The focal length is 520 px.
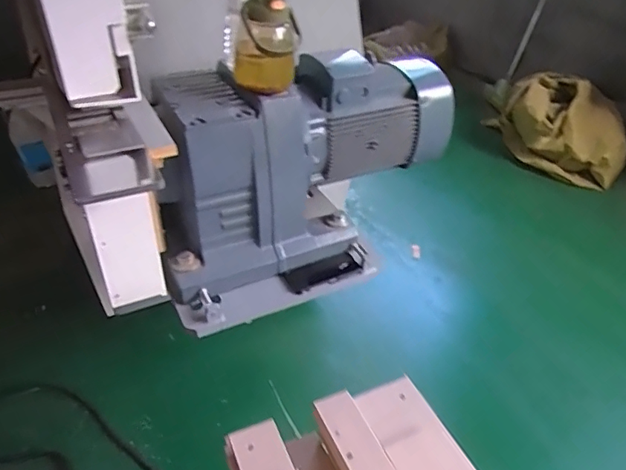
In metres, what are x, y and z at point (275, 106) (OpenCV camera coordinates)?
(-0.075, -0.255, 1.036)

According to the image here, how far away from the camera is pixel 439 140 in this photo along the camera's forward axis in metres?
1.296

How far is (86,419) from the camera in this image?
1.500 metres

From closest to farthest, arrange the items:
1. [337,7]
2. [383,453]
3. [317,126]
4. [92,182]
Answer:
[383,453], [92,182], [317,126], [337,7]

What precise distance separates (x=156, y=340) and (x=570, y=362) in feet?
5.099

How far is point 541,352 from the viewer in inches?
79.09

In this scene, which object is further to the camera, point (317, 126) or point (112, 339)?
point (112, 339)

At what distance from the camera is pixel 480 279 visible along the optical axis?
2299mm

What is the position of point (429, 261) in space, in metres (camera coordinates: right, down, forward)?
(0.481, 0.109, 2.150)

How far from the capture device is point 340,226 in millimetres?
1233

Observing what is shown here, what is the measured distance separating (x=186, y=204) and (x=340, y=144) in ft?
1.197

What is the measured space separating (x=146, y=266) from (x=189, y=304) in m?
0.163

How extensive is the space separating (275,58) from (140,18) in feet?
0.839

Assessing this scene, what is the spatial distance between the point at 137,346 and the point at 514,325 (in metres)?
1.462

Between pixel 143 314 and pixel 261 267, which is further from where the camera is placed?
pixel 143 314

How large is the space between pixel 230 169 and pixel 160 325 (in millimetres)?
886

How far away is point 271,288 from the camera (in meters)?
1.119

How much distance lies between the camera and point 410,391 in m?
0.694

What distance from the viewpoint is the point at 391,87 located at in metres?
1.222

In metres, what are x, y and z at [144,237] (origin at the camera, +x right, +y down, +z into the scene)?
(-0.303, 0.005, 0.935)

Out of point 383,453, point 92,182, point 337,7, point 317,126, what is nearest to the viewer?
point 383,453

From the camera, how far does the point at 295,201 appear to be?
118.0 cm

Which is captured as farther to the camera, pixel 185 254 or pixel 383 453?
pixel 185 254
